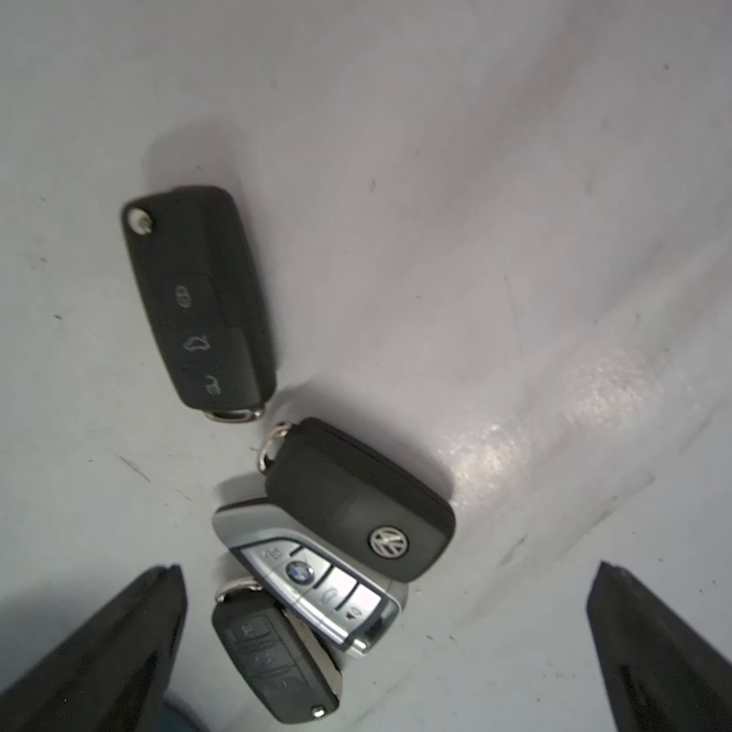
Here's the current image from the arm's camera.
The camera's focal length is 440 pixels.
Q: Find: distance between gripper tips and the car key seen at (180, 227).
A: 9.9 cm
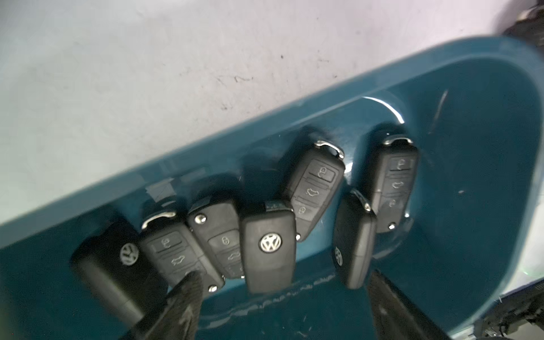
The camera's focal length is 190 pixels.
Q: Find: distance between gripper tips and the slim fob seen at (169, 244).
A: 6.7 cm
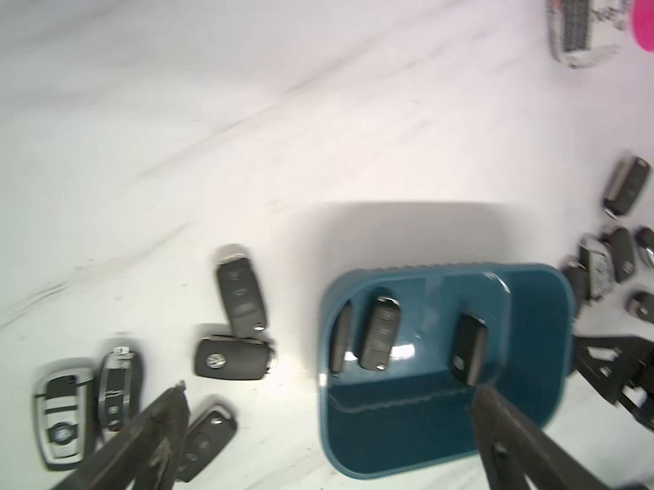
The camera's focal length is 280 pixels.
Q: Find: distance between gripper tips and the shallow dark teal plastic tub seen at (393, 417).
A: 23.0 cm
